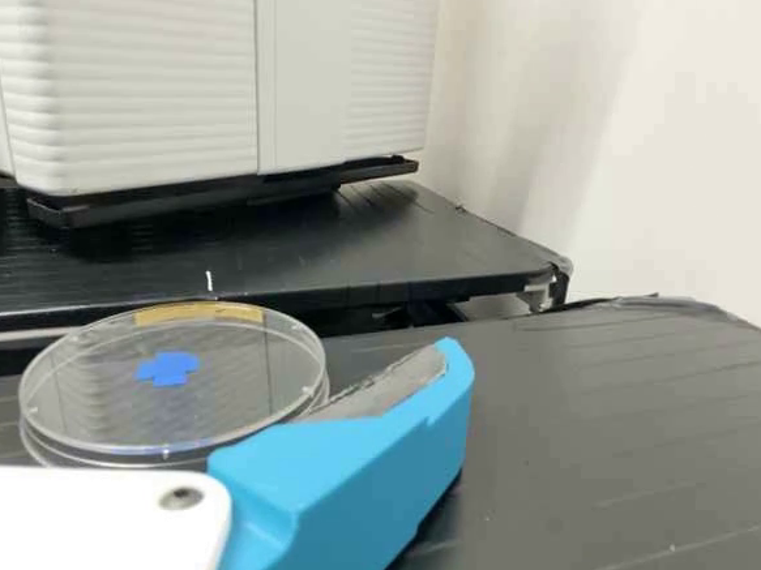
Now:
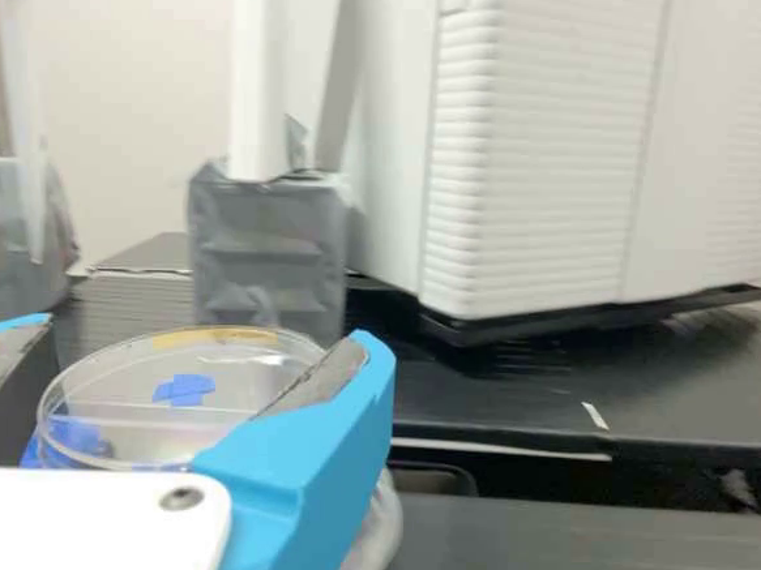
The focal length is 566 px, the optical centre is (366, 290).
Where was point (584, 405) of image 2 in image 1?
[204, 274]
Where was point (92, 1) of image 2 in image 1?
out of view
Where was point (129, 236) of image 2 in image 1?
out of view
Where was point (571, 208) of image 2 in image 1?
[175, 67]
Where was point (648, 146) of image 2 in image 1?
[257, 3]
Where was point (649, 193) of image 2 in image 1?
[269, 57]
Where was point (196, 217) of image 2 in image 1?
out of view
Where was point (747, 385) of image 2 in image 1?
[368, 241]
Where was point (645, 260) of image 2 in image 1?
[280, 130]
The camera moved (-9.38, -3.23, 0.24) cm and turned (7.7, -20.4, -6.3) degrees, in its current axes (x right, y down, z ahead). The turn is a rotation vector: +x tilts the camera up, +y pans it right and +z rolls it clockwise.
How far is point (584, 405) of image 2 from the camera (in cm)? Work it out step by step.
In image 1: (204, 274)
Lens distortion: small
Corrected for the turn = (204, 274) rotated by (-7.7, 20.4, 6.3) degrees = (408, 344)
Shift in x = 408 − 584 = -176 px
Pixels from centre = 408 − 366 = 42 px
Depth = (focal length × move right − pixels from centre × move ahead) ÷ shift = (566 × (-9.38) − 42 × 0.24) ÷ (-176) = (-5309.08 − 10.08) ÷ (-176) = -5319.16 ÷ (-176) = 30.2 cm
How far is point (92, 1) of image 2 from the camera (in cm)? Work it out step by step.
In image 1: out of view, so can't triangulate
Estimated depth ≈ 100.4 cm
